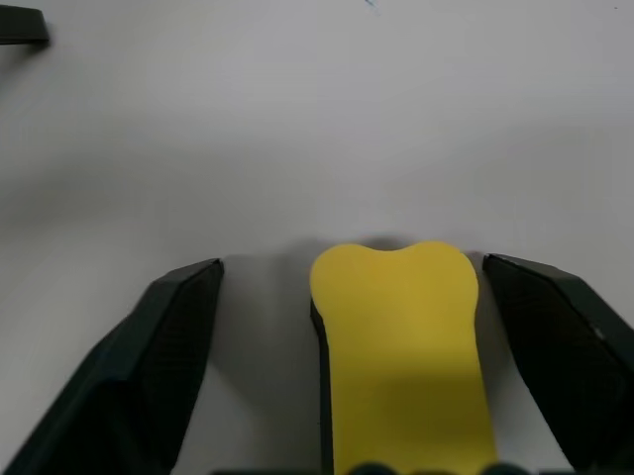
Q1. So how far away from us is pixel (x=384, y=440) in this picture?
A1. 7.2 cm, roughly.

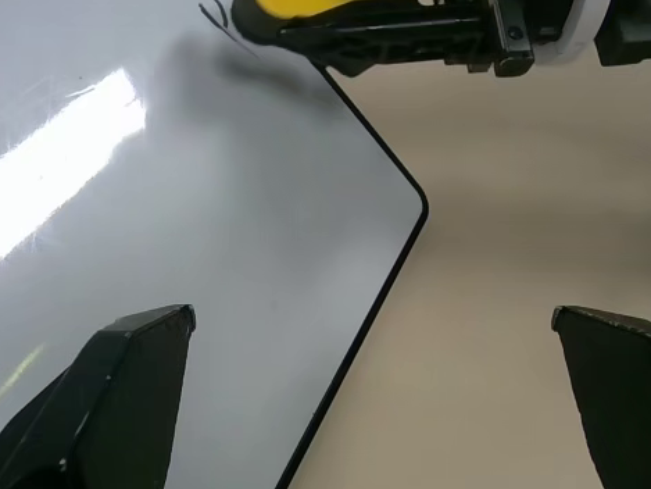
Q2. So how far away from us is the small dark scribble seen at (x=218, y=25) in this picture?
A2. 23.5 cm, roughly.

